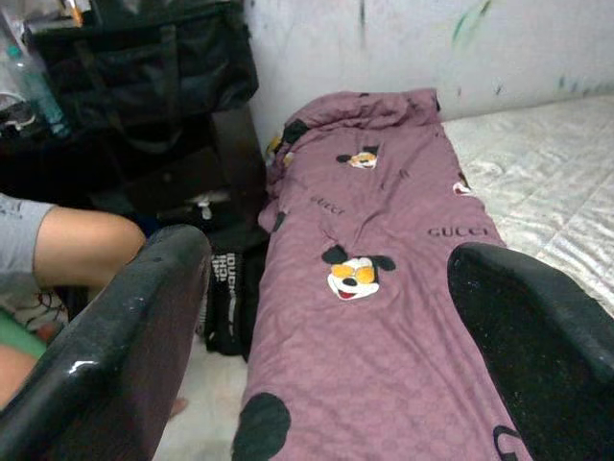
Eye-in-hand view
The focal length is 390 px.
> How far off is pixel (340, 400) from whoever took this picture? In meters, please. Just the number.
0.483
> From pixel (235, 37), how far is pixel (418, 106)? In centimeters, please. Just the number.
56.1
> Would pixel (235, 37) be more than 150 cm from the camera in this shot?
No.
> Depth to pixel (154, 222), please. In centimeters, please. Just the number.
108.6
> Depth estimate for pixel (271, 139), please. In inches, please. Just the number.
52.5
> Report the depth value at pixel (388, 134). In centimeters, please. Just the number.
114.2
